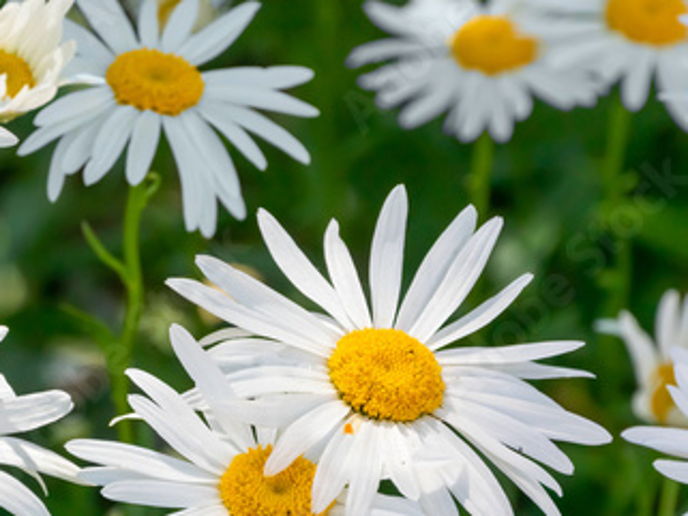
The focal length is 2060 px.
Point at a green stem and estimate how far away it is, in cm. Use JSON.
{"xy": [131, 300], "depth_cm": 46.3}
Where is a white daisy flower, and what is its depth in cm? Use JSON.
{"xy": [395, 375], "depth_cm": 38.5}
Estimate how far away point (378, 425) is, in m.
0.384
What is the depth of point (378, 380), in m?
0.385
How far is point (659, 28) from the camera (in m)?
0.609
